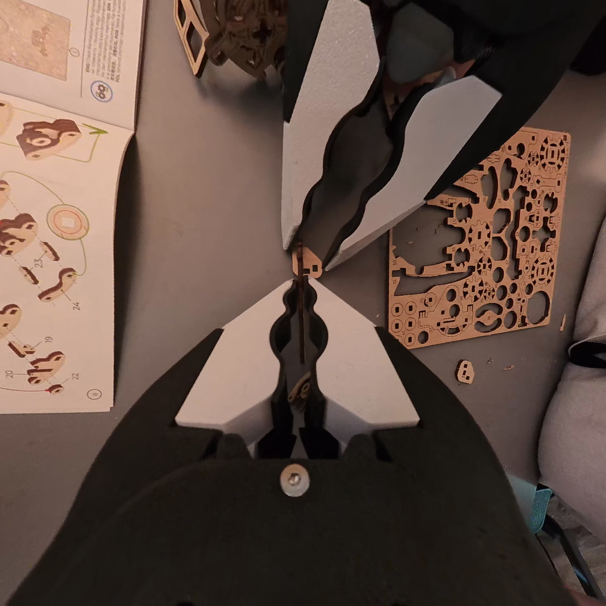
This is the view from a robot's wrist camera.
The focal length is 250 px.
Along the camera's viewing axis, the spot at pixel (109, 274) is 4.8 inches out.
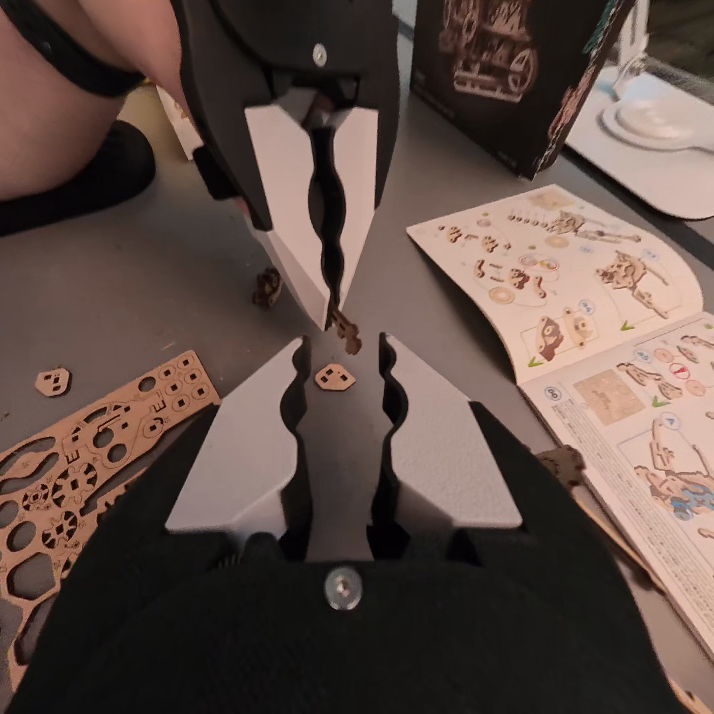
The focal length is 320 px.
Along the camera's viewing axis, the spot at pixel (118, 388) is 7.5 inches out.
